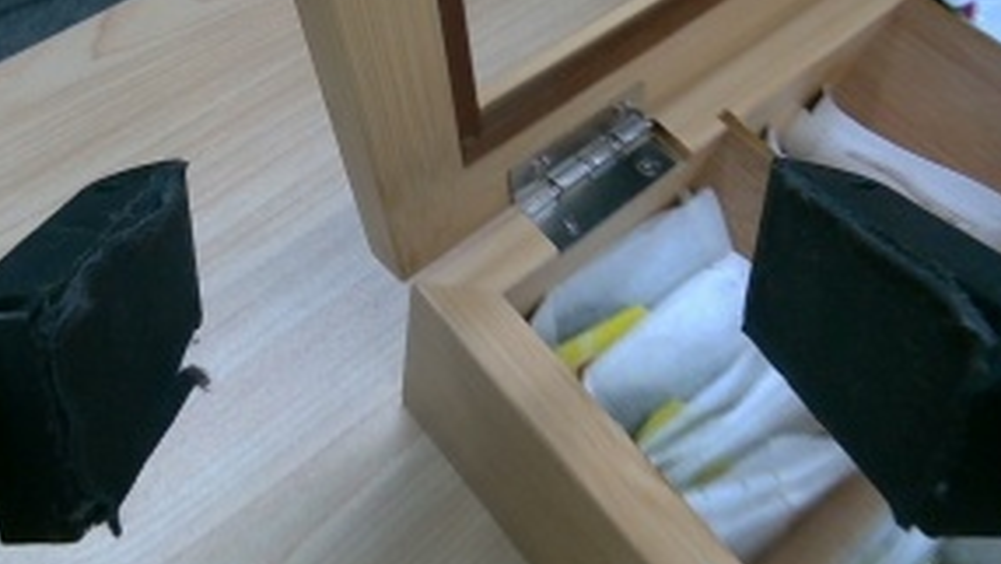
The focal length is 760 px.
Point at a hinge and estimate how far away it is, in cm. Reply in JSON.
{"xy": [589, 173], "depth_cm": 15.8}
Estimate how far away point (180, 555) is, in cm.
18.5
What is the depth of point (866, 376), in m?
0.07
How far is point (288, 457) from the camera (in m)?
0.20
